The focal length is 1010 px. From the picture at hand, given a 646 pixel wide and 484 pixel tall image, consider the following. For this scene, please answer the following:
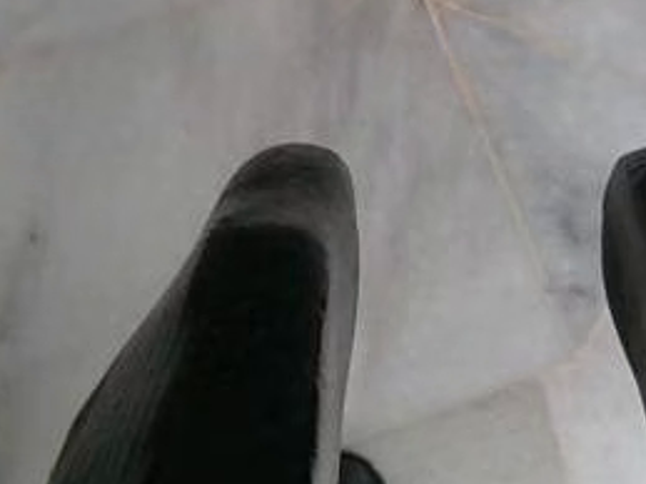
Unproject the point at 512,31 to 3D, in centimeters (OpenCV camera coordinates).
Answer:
(13.3, -14.8, 69.4)

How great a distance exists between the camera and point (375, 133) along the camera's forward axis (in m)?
0.686

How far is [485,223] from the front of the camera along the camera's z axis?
2.220 ft

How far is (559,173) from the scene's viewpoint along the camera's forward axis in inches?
26.81

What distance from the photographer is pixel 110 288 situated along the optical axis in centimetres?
67.6

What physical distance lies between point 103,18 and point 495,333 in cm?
34.5

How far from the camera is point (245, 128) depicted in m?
0.687

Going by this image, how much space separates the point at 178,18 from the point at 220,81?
55mm

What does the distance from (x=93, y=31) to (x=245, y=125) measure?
0.129 meters

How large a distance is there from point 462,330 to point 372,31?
0.702 ft

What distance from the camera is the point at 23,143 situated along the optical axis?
68.8 cm

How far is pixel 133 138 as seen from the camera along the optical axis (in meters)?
0.688

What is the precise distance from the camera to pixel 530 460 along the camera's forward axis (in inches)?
25.92

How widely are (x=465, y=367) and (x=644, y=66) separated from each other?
9.59 inches

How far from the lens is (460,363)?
2.185 feet

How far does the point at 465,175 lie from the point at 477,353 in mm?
118

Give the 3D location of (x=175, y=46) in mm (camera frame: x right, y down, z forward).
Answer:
(-103, -137, 696)

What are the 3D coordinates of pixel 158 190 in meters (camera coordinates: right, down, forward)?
(-0.111, -0.036, 0.683)
